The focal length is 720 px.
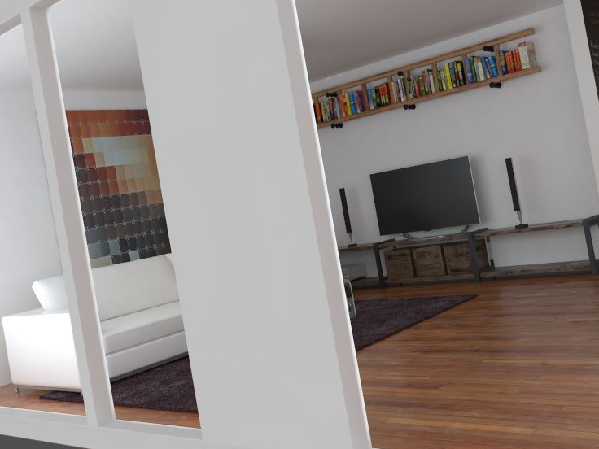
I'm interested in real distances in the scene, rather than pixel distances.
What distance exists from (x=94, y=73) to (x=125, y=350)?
250 cm

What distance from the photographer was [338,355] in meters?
2.54

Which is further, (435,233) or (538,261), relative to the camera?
(435,233)

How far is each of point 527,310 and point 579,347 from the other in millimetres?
1316

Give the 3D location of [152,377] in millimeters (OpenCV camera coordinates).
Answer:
(-1056, 1100, 5235)

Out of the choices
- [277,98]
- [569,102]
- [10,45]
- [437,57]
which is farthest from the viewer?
[437,57]

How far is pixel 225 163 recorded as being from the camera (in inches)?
109

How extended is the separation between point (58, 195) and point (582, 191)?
507 centimetres

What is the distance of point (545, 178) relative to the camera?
7.04 m

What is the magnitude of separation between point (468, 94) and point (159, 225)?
346 centimetres

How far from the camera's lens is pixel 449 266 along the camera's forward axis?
7517 mm

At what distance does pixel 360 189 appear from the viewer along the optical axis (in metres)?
8.46

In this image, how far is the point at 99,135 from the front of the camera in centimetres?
700

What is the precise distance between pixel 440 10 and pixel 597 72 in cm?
145

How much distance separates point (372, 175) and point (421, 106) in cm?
93

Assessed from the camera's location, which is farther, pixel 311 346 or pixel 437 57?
pixel 437 57

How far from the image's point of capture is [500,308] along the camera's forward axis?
5.71m

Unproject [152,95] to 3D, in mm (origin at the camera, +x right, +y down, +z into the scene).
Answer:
(-614, -539, 2986)

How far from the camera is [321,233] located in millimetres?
2542

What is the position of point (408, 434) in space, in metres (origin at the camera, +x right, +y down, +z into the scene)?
(0.47, 0.91, 3.20)

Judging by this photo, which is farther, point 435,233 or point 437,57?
point 435,233

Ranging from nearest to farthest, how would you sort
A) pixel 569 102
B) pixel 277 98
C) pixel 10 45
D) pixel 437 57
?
pixel 277 98
pixel 10 45
pixel 569 102
pixel 437 57

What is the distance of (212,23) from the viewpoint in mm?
2711
